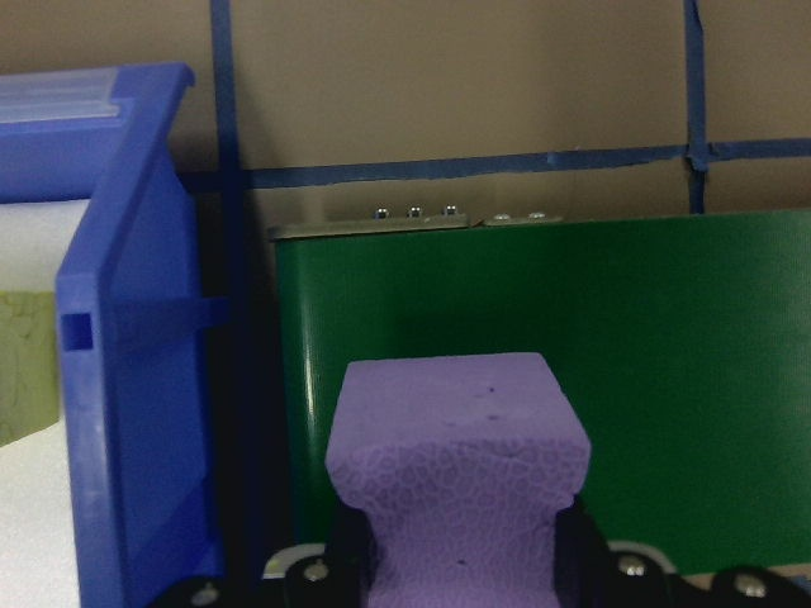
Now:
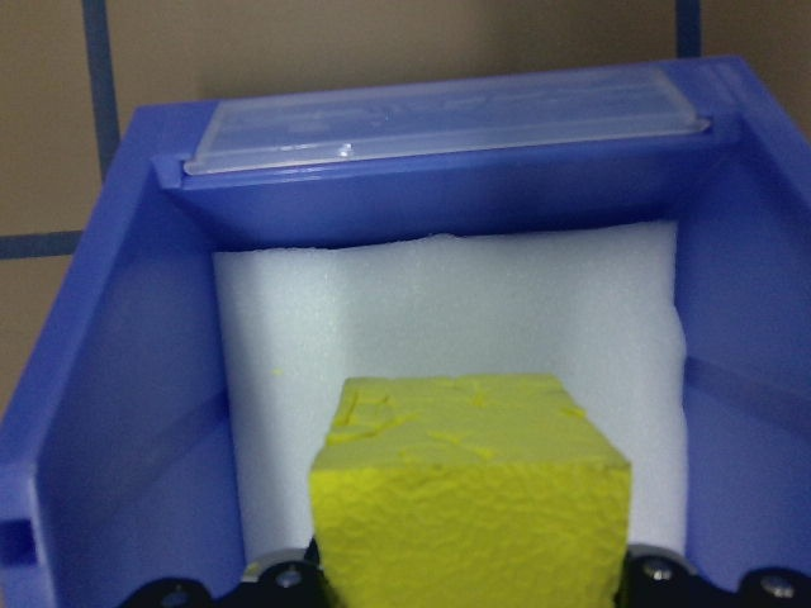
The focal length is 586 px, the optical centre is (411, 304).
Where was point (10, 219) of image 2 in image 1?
out of view
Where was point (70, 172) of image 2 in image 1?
out of view
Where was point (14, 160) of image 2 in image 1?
out of view
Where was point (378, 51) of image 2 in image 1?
out of view
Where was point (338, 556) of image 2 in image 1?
on the gripper
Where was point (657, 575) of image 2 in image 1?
on the gripper
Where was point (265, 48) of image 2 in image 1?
out of view
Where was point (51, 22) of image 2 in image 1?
out of view
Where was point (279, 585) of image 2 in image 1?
on the gripper
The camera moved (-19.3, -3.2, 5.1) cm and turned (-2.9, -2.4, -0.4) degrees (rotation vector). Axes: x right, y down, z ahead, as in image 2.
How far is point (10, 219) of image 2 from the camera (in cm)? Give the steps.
Same point in image 1: out of view, so can't triangulate
Depth ≈ 25.8 cm
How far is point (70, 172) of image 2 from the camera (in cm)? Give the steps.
Same point in image 1: out of view, so can't triangulate
Depth ≈ 25.5 cm
